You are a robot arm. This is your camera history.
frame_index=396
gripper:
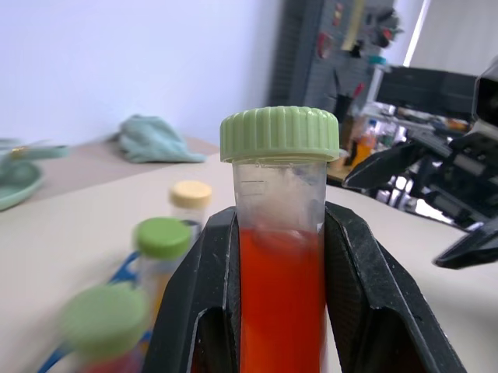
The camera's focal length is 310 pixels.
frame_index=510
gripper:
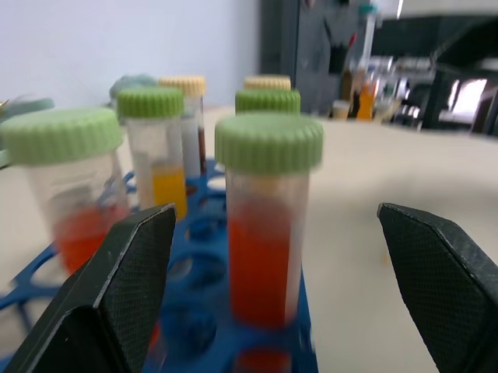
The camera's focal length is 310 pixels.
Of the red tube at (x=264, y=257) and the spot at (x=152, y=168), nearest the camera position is the red tube at (x=264, y=257).
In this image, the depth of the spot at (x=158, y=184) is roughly 17.5 centimeters.
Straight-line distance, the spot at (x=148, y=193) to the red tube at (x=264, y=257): 10.0 centimeters.
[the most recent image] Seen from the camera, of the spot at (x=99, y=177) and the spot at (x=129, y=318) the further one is the spot at (x=99, y=177).
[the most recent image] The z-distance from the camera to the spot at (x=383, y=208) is 9.9 centimeters.
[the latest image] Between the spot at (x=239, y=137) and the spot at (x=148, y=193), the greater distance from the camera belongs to the spot at (x=148, y=193).
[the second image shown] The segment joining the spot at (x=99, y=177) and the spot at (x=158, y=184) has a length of 6.9 centimeters.
